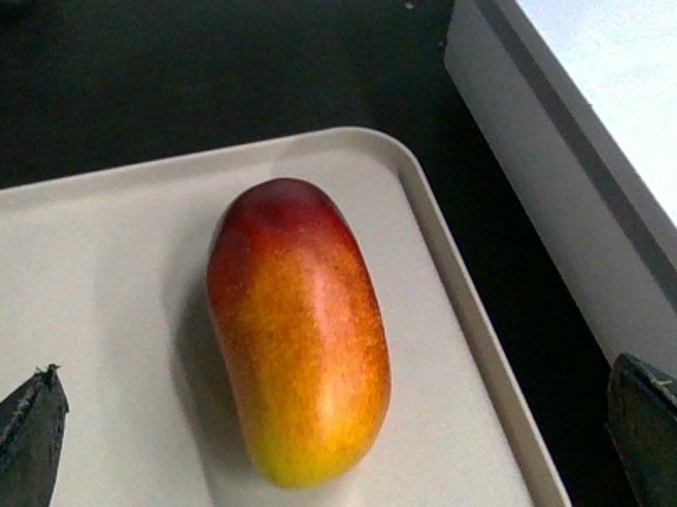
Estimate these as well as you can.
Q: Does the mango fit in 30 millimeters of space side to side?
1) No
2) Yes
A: 1)
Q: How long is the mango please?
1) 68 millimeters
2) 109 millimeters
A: 2)
